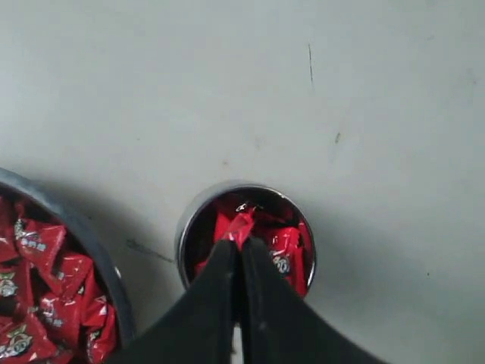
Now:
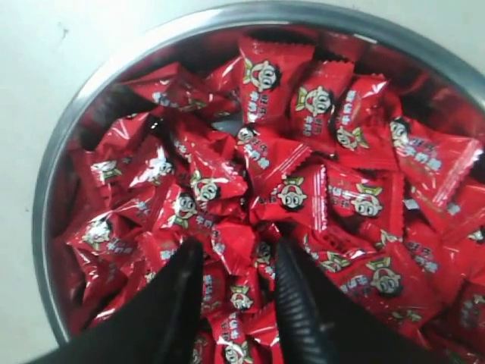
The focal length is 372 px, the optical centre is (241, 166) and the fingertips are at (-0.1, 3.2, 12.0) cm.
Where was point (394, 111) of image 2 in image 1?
[18, 215]
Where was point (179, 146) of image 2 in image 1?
out of view
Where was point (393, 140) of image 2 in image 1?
[15, 236]
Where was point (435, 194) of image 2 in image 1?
[46, 268]
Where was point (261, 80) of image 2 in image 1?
out of view
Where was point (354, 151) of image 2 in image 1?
out of view
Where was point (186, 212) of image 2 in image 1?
out of view
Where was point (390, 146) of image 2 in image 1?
[12, 241]
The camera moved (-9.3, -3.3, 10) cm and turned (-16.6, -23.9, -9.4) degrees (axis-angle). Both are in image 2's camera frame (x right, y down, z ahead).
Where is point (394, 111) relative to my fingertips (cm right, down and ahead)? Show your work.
Match in image 1: (18, 215)
Lens distortion: small
Corrected for the turn = (18, 215) rotated by (16.6, 23.9, 9.4) degrees = (198, 85)
Parallax in x = 198 - 394 = -196 px
Pixels from centre = 198 - 241 = -43 px
Depth = (focal length · move right - pixels from centre · move ahead) / parallax = (372 · (-9.3) - (-43) · 10) / (-196) = (-3459.6 - (-430)) / (-196) = -3029.6 / (-196) = 15.5 cm
Right of the camera = (x - centre x) · depth / focal length = (394 - 241) · 15.5 / 372 = 6.4 cm
Down from the camera = (y - centre y) · depth / focal length = (111 - 166) · 15.5 / 372 = -2.3 cm
From the fingertips = (right, down, depth) - fingertips = (6.4, -2.3, 15.5) - (-0.1, 3.2, 12.0) = (6.5, -5.5, 3.5) cm
Between the fingers? no
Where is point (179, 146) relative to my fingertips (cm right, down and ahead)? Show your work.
Match in image 1: out of view, so can't triangulate
Estimated depth ≈ 18.2 cm
Right of the camera = (x - centre x) · depth / focal length = (179 - 241) · 18.2 / 372 = -3.0 cm
Down from the camera = (y - centre y) · depth / focal length = (146 - 166) · 18.2 / 372 = -1.0 cm
From the fingertips = (right, down, depth) - fingertips = (-3.0, -1.0, 18.2) - (-0.1, 3.2, 12.0) = (-2.9, -4.2, 6.2) cm
Between the fingers? no
